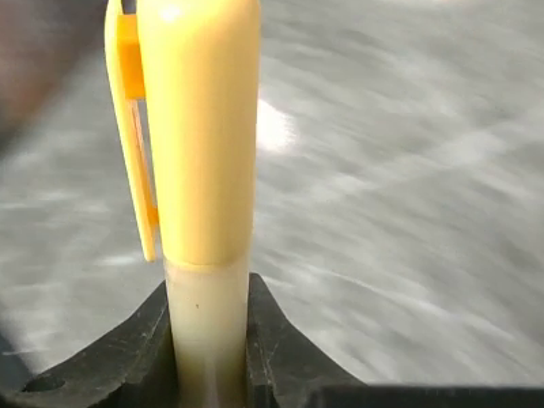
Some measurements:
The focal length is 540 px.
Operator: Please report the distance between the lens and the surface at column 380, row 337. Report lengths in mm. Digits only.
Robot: 272
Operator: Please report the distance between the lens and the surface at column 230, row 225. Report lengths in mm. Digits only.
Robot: 71
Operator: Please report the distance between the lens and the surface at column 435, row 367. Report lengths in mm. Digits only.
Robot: 264
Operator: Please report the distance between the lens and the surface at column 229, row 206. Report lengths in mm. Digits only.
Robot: 69
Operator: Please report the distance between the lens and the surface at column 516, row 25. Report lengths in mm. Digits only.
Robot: 226
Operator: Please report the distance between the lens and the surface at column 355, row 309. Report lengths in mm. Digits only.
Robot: 274
